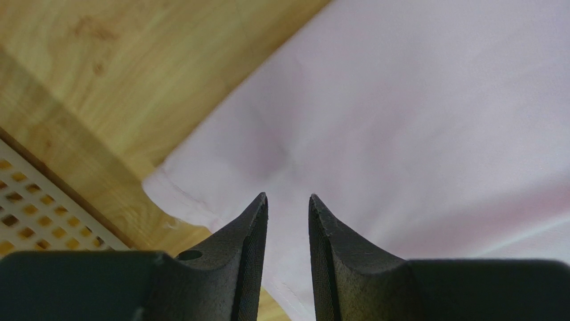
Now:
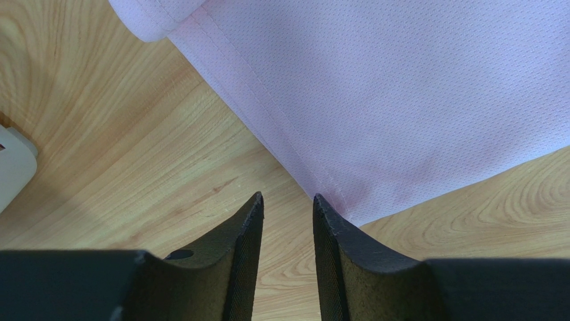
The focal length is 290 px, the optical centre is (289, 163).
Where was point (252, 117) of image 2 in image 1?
hidden
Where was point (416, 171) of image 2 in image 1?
hidden
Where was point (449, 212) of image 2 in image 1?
hidden
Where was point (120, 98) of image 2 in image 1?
hidden
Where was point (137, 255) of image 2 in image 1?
on the gripper
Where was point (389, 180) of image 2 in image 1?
hidden
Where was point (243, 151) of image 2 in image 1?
hidden
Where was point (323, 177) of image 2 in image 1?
hidden
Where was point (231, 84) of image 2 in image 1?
hidden
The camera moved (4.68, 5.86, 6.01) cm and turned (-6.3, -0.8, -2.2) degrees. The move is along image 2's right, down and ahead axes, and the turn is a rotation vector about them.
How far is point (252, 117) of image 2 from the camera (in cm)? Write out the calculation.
Match in image 1: hidden, so can't triangulate
Depth by eye ≈ 14.0 cm
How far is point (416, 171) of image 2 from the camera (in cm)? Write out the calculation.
Match in image 1: hidden, so can't triangulate
Depth by eye ≈ 13.9 cm
